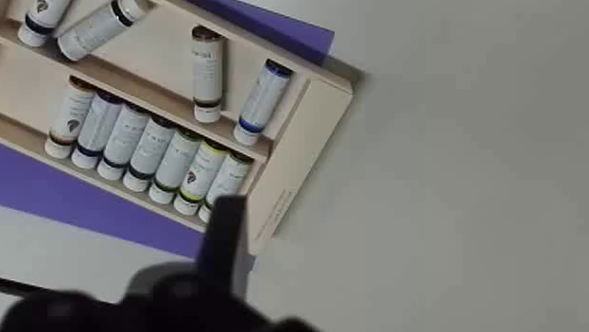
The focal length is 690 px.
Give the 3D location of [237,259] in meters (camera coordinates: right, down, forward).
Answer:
(-0.011, 0.018, 0.134)

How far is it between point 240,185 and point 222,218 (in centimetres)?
47.3

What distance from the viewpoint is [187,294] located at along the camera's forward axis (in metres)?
0.11

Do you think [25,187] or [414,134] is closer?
[414,134]

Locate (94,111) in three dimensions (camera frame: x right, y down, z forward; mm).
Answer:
(-168, -46, 584)

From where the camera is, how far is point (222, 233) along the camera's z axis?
13.7 cm

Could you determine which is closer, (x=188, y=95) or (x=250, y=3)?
(x=250, y=3)

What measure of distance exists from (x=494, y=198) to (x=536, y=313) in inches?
5.90

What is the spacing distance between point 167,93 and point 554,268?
403mm

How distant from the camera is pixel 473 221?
650 millimetres

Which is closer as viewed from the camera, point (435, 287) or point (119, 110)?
point (119, 110)

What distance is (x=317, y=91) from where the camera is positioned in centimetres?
55.9

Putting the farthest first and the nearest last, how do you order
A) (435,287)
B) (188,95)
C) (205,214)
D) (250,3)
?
(435,287), (205,214), (188,95), (250,3)

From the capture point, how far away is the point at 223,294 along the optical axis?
0.12 meters

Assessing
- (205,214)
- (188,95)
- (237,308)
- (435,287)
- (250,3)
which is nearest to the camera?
(237,308)

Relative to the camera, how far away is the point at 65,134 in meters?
0.60

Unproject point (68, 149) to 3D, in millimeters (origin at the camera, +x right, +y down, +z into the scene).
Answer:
(-197, -14, 610)

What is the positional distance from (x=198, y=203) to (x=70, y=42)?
178mm

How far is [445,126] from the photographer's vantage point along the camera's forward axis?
23.65 inches

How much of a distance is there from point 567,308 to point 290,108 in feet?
1.17

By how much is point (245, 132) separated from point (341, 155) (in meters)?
0.09

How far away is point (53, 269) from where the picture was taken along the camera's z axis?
2.296 feet

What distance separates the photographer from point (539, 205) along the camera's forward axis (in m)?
0.64
